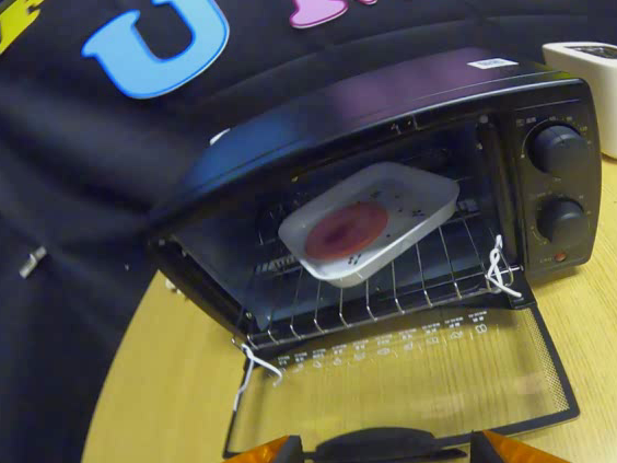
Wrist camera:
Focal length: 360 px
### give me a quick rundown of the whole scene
A black toaster oven with its glass door open sits on a light wood table, with a white tray on its rack. Dark fabric with colourful cut-out letters hangs behind it, and part of a white object shows at the right. Orange and black gripper parts poke in at the bottom edge.

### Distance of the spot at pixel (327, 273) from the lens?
27.5 centimetres

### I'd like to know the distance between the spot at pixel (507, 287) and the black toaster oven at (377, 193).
16.8 centimetres

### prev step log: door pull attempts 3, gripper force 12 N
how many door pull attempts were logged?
3 attempts

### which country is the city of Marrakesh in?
Marrakesh is in Morocco.

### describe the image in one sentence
A gripper-side camera view shows an open black toaster oven holding a white tray with a reddish round item on it.

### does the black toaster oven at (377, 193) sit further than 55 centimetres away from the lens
no

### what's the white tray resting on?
The white tray is resting on the wire rack inside the toaster oven.

